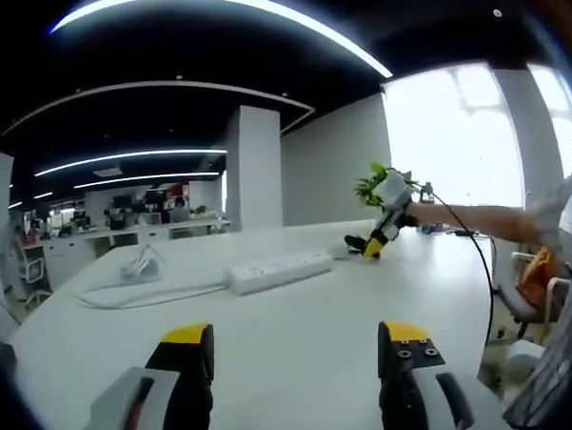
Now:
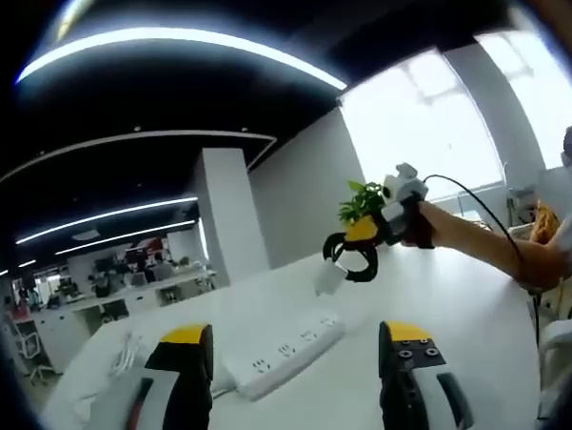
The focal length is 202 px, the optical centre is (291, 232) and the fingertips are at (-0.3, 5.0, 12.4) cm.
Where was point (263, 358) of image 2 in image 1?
[258, 266]
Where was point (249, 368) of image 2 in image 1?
[246, 271]
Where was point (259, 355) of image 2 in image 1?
[256, 265]
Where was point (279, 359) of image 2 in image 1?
[272, 270]
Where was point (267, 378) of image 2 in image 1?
[258, 281]
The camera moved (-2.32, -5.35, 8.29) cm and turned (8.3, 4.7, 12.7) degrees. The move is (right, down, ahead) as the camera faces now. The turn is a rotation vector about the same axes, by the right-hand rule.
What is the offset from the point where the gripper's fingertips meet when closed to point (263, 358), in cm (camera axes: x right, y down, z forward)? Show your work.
Match in image 1: (258, 266)
Lens distortion: too large to triangulate
Depth by eye ≈ 23.8 cm
Right of the camera ≈ -3.9 cm
Down from the camera ≈ 17.3 cm
From the fingertips = (right, down, depth) - fingertips = (-3.9, 17.3, 23.8) - (-0.3, 5.0, 12.4) = (-3.6, 12.3, 11.4) cm
If I closed now, would that point be between the fingertips? no
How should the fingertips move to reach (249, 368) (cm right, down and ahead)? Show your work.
Match in image 1: (246, 271)
Lens distortion: too large to triangulate
Depth by eye ≈ 21.8 cm
Right of the camera ≈ -5.4 cm
Down from the camera ≈ 17.7 cm
From the fingertips = (right, down, depth) - fingertips = (-5.4, 17.7, 21.8) - (-0.3, 5.0, 12.4) = (-5.1, 12.7, 9.4) cm
If I closed now, would that point be between the fingertips? no
